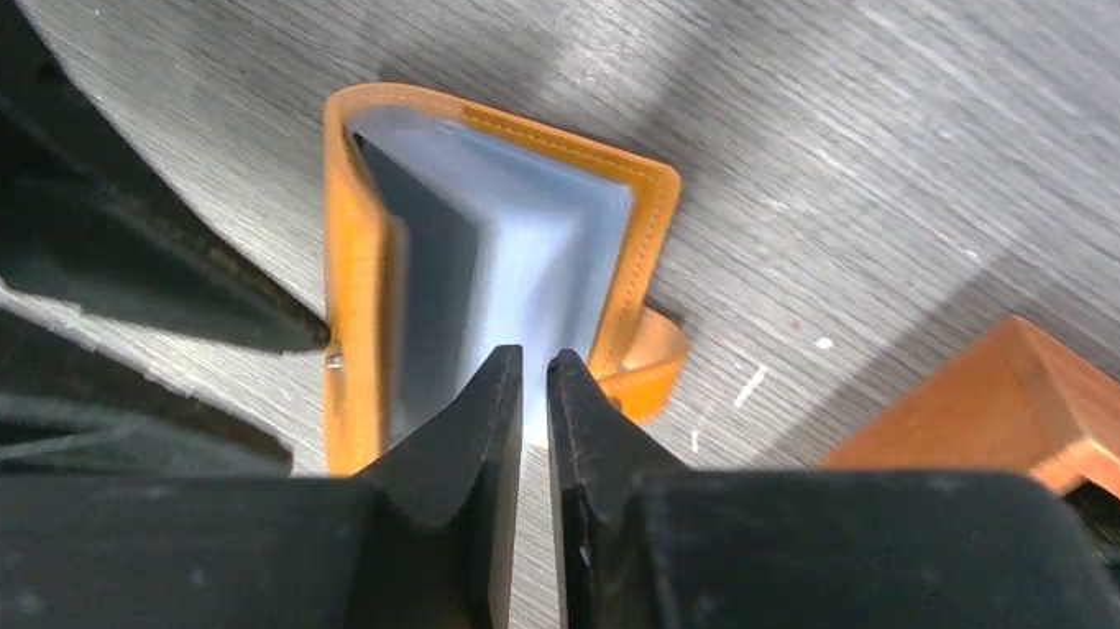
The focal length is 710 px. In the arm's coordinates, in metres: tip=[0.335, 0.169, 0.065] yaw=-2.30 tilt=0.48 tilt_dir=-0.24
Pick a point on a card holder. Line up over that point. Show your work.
Card holder: pixel (498, 219)
Going straight down, the gripper lands at: (556, 307)
Error right in the picture ≈ -0.011 m
Error up in the picture ≈ 0.025 m
Picture right, in the arm's axes = (cos(yaw), sin(yaw)) = (cos(-2.30), sin(-2.30)) = (-0.666, -0.746)
Picture up, in the arm's axes = (-sin(yaw), cos(yaw)) = (0.746, -0.666)
Move = error right × picture right + error up × picture up = -0.011 × (-0.666, -0.746) + 0.025 × (0.746, -0.666) = (0.026, -0.008) m
New position = tip + move = (0.335, 0.169) + (0.026, -0.008) = (0.361, 0.161) m
Distance to move = √(0.026² + (-0.008)²) = 0.027 m
Lined up to begin with (within 0.02 m)? 0.027 ≥ 0.02, so no
